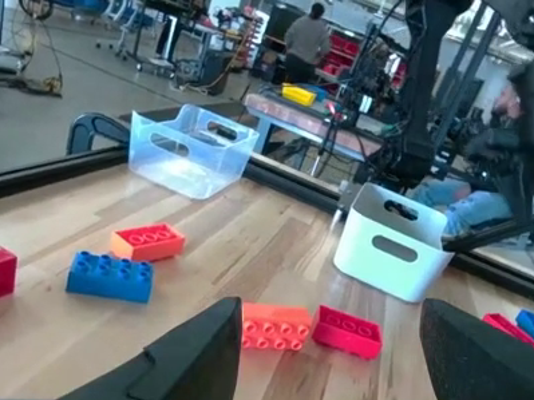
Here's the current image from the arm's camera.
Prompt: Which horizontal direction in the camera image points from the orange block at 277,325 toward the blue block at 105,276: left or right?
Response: left

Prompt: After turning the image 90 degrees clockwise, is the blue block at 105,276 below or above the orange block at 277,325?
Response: above

